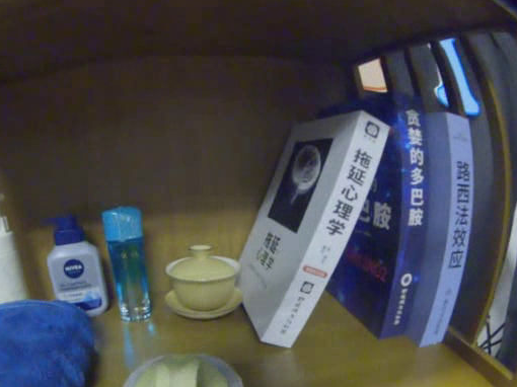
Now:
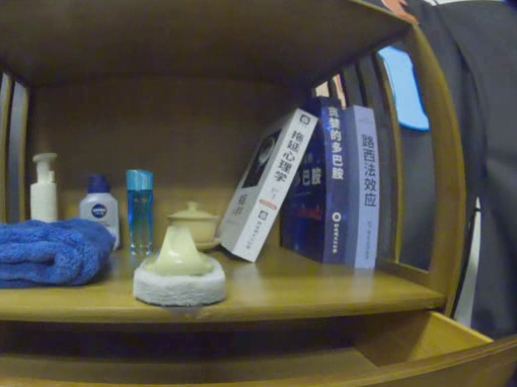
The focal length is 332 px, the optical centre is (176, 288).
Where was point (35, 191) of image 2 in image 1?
out of view
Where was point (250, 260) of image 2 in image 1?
[286, 347]
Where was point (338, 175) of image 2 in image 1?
[415, 220]
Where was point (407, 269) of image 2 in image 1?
[486, 364]
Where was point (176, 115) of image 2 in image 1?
[168, 110]
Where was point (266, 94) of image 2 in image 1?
[291, 73]
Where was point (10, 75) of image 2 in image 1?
out of view
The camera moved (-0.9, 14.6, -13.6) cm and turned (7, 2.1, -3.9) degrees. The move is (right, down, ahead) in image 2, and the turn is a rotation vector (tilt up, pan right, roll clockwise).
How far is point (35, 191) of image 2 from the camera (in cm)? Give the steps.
Same point in image 1: out of view, so can't triangulate
Depth by eye ≈ 48.6 cm
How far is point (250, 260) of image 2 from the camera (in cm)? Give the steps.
Same point in image 1: (286, 347)
Lens distortion: too large to triangulate
Depth by eye ≈ 42.3 cm
